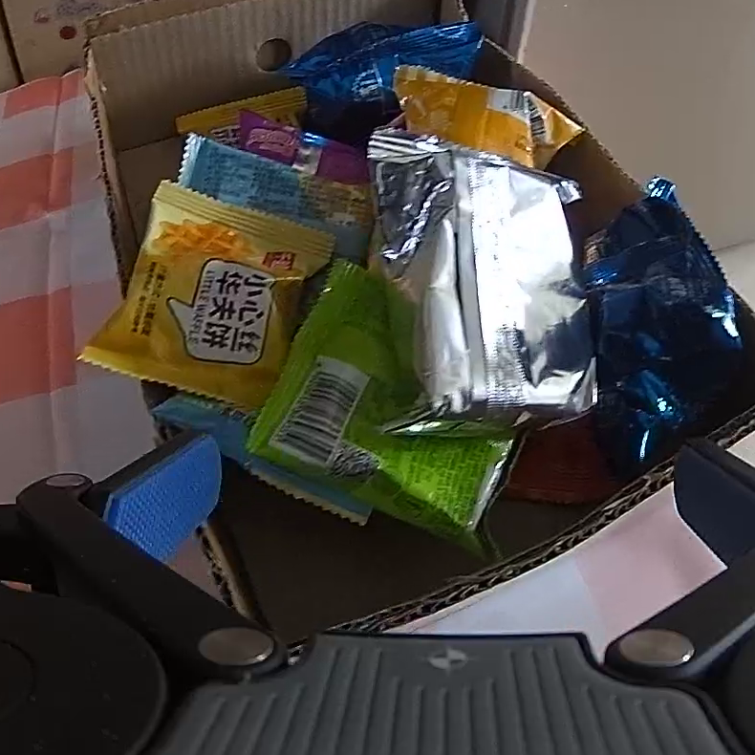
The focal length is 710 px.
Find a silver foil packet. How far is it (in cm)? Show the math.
Position in the image: (469, 245)
Edge pixels: (470, 149), (494, 425)
Span in the image = sqrt((494 - 470)**2 + (425 - 149)**2) = 277 px
Real span ~ 8.0 cm
Depth = focal length * real span / span in the image = 710 * 8.0 / 277 = 20.5 cm
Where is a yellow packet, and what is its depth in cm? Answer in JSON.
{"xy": [204, 322], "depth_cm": 21.1}
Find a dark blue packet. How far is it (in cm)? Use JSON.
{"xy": [660, 296], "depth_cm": 19.8}
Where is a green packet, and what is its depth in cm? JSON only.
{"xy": [342, 387], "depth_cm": 19.9}
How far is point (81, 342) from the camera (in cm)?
28.2
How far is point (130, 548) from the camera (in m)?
0.07
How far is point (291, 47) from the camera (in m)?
0.35
